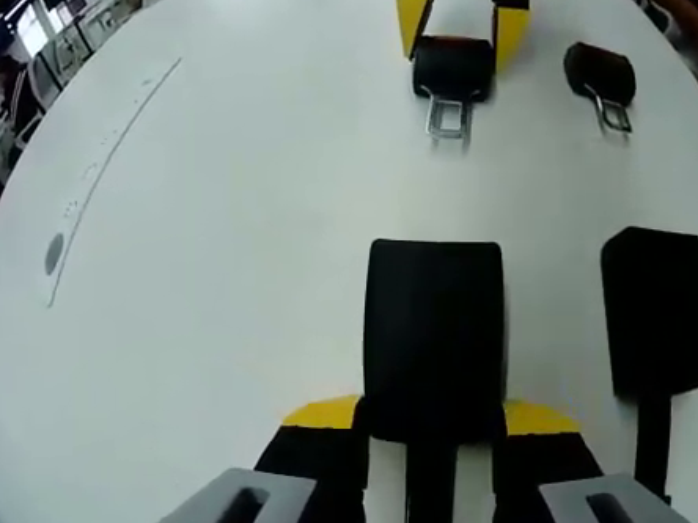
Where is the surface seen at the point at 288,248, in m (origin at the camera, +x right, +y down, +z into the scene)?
(-0.031, -0.006, 0.167)

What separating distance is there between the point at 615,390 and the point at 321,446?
127mm

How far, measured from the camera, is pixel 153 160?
22.6cm

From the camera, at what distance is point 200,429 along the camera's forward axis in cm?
14.3

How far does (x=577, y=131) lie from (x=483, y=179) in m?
0.078

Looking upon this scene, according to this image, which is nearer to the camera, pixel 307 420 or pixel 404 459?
pixel 307 420

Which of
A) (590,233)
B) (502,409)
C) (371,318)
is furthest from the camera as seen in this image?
(590,233)

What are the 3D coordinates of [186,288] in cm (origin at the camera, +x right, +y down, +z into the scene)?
(-9.3, 1.6, 17.3)

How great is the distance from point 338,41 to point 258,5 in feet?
0.636

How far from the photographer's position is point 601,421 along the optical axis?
103 mm

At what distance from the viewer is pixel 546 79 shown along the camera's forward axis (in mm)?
177

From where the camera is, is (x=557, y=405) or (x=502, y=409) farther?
(x=557, y=405)

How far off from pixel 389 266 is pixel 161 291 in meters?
0.144

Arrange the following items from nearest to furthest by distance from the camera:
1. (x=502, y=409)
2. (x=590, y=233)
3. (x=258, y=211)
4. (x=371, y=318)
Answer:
(x=502, y=409)
(x=371, y=318)
(x=590, y=233)
(x=258, y=211)

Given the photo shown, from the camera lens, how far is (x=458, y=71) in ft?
0.555

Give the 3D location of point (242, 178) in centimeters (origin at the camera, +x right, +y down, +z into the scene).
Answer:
(-6.7, -4.9, 19.3)

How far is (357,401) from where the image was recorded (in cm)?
10.3

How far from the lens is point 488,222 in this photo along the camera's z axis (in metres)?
0.149

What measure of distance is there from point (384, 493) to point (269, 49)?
1.080ft

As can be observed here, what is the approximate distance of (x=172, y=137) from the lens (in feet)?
0.759

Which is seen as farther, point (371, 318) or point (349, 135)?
point (349, 135)

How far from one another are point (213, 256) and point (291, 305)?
5.8cm

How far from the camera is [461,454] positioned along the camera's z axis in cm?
11.5
